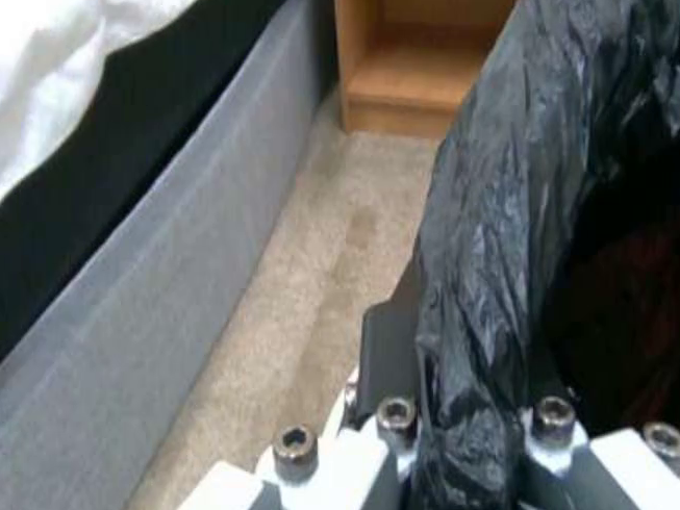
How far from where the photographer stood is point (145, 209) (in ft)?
1.997

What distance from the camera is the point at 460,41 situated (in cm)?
113.9

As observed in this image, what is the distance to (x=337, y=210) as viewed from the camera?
0.897 m

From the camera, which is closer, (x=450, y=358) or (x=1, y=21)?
(x=450, y=358)

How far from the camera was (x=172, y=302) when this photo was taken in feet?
2.058

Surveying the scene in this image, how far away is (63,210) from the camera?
1.692ft

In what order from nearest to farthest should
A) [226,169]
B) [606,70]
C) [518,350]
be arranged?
[518,350]
[606,70]
[226,169]

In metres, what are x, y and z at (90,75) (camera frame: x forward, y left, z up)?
(0.456, 0.206, 0.112)

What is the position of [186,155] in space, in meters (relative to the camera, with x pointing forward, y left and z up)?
(0.676, 0.191, 0.093)

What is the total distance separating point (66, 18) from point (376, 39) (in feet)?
2.798

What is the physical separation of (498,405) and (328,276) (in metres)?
0.708

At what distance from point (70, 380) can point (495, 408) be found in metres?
0.499

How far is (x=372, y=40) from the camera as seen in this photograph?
3.794ft

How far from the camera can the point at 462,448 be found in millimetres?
86

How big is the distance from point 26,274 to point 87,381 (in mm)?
92

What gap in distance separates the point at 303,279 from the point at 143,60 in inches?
12.46

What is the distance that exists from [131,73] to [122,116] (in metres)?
0.037

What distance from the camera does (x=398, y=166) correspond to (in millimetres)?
971

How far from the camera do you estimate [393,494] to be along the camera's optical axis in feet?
0.289

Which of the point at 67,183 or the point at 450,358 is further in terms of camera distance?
the point at 67,183

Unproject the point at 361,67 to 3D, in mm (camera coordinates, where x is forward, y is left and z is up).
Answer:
(1087, -50, 294)

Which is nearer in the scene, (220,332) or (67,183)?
(67,183)

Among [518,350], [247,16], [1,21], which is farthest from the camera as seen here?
[247,16]
